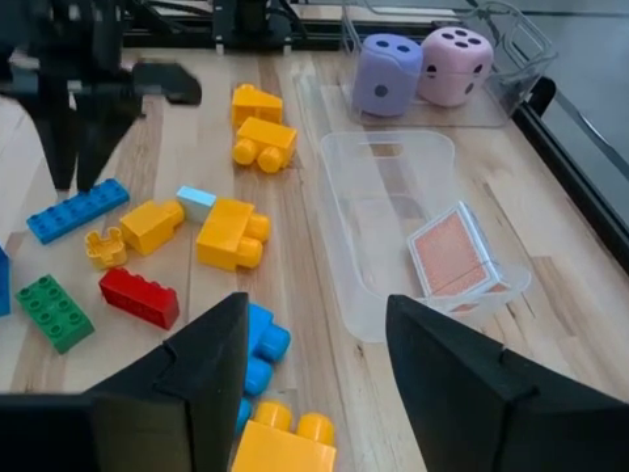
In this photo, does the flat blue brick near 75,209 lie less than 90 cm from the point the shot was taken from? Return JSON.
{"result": true}
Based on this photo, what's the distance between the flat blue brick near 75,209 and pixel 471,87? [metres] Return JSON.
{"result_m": 0.531}
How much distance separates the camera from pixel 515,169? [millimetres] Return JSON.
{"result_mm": 565}
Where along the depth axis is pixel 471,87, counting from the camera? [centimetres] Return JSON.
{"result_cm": 61.3}
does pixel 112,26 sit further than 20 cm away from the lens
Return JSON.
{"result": true}
